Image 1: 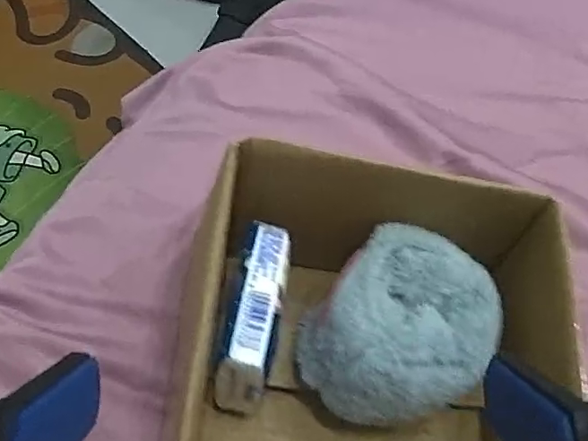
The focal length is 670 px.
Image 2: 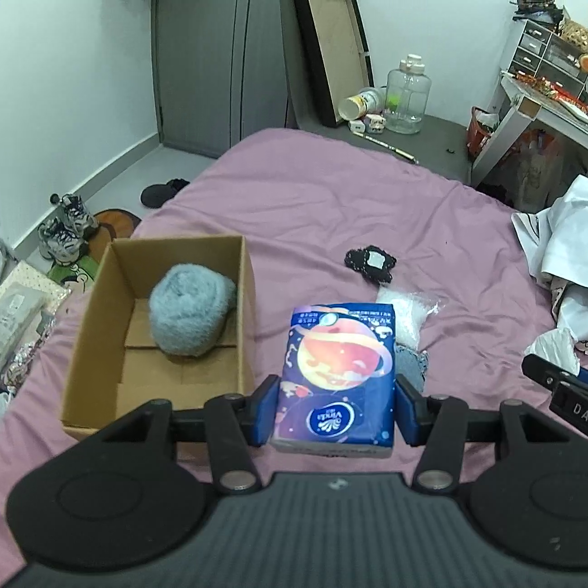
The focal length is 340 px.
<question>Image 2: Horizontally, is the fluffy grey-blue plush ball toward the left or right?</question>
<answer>left</answer>
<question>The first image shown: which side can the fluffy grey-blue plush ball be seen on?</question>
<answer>right</answer>
